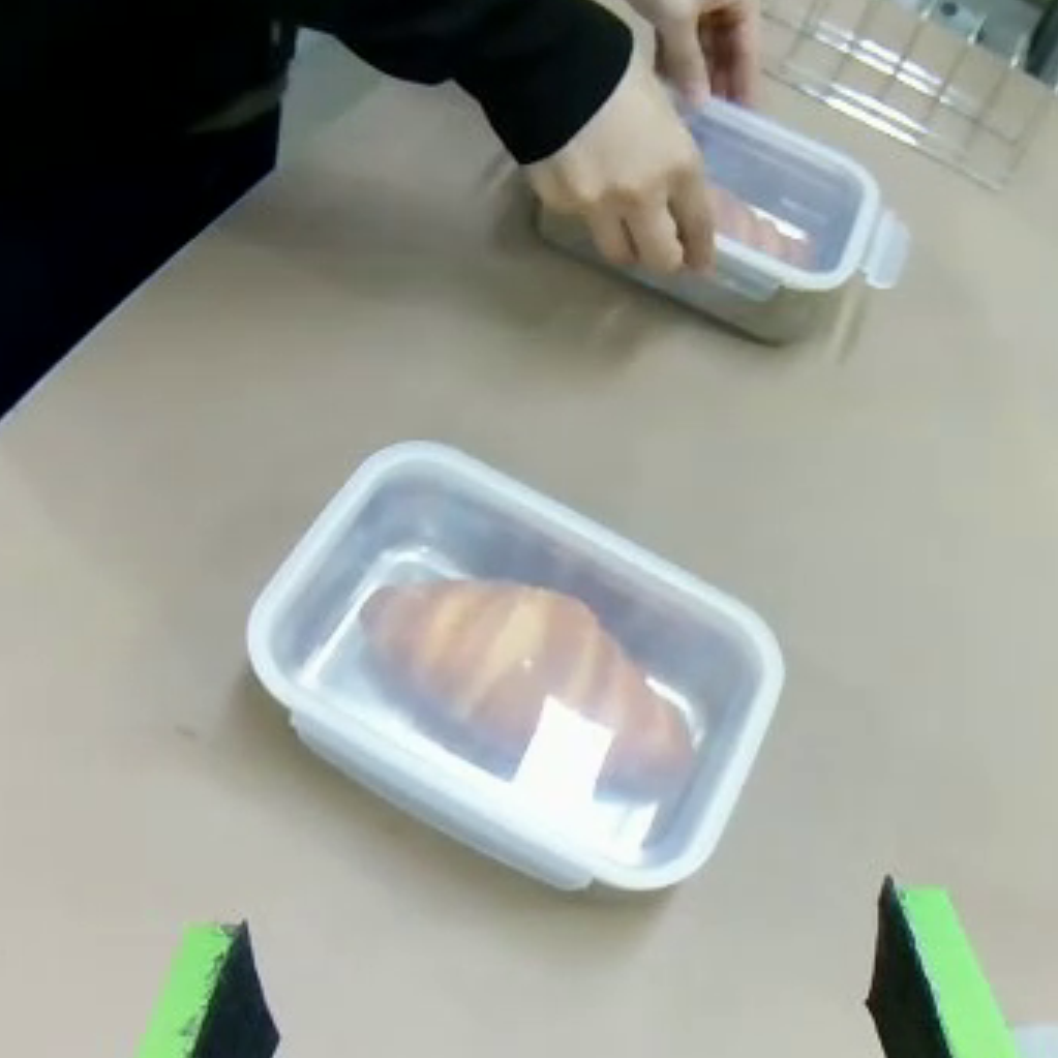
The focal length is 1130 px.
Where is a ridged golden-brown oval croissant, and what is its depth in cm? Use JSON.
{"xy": [485, 650], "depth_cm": 44.2}
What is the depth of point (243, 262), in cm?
57.2
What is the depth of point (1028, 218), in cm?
75.8
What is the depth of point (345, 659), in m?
0.473
